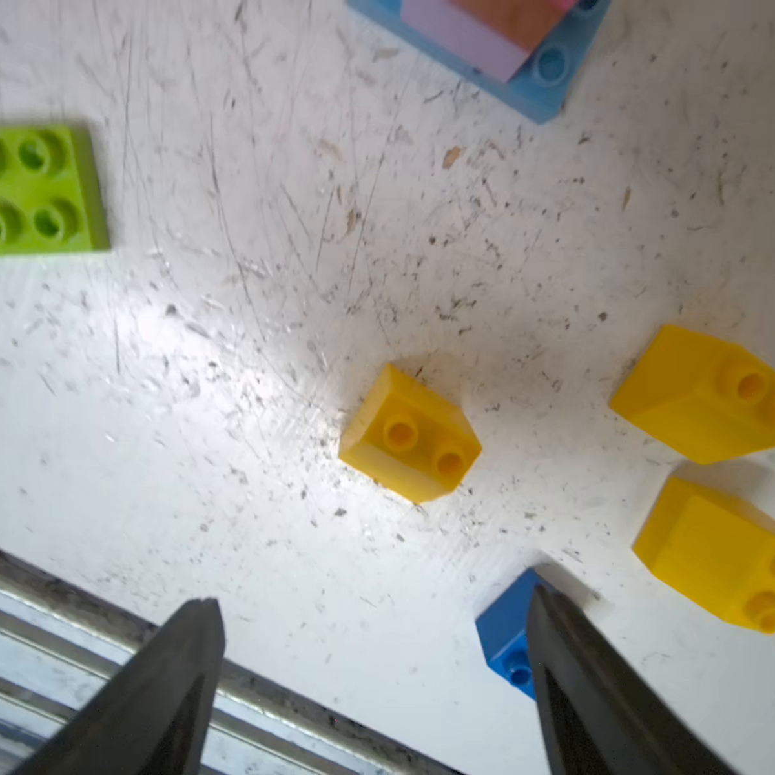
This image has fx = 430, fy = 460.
Which side of the yellow brick near x=701, y=394 is the inner side, facing the blue brick near x=533, y=92, in the image, right or left?
left
Would the left-right distance between the blue brick near x=533, y=92 and the yellow brick near x=701, y=394 start shrinking if the blue brick near x=533, y=92 rolled toward the right of the picture?
yes
